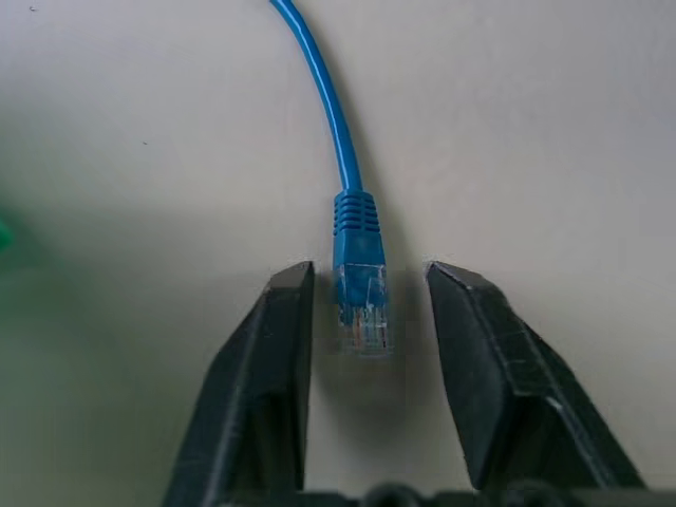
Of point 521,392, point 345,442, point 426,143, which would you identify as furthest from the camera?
point 426,143

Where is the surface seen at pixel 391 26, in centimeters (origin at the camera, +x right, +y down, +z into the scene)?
(1.7, -7.1, 12.8)

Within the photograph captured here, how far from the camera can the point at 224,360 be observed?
0.228 ft

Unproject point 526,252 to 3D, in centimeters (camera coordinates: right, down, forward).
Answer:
(5.0, -0.1, 11.1)

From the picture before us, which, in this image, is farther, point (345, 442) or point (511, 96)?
point (511, 96)

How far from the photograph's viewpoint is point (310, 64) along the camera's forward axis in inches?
4.59

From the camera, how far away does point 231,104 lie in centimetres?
11.6

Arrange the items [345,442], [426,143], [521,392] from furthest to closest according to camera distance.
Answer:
[426,143]
[345,442]
[521,392]

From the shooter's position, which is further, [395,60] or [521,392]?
[395,60]

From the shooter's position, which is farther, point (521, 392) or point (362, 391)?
point (362, 391)

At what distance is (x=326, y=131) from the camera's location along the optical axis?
0.11 metres

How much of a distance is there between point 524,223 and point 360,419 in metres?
0.07

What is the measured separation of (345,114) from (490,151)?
0.141 ft

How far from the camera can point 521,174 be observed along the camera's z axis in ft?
0.39

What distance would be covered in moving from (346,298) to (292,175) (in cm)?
3.7

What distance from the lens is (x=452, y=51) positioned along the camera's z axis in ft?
0.42

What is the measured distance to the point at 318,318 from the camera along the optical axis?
0.10 m

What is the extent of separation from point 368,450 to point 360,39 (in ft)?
0.38

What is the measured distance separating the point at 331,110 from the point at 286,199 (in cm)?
2.7

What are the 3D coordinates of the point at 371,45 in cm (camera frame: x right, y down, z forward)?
(1.0, -6.4, 12.6)

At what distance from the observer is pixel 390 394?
96mm

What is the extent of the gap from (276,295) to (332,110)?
56mm

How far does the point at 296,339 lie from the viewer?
0.07m
